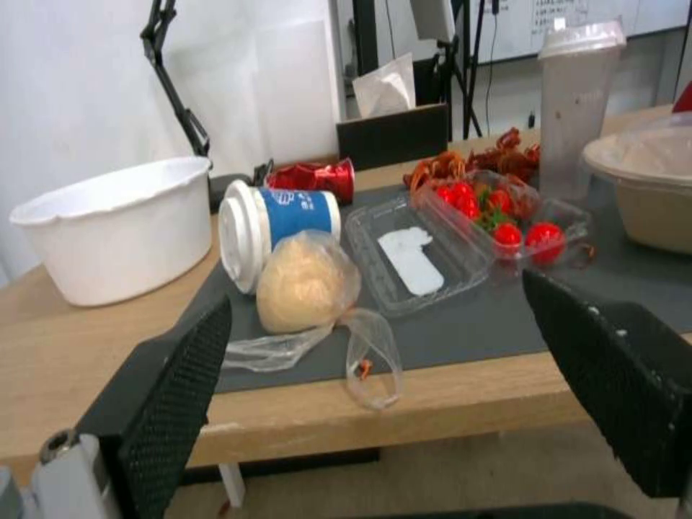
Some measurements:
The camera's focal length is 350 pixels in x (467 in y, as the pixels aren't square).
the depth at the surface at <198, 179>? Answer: ~44.6 cm
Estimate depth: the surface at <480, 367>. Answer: ~24.6 cm
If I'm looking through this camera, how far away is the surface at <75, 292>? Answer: ~41.1 cm
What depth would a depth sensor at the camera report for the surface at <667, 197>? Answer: ~28.6 cm
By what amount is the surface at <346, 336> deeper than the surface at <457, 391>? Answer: ~6.4 cm
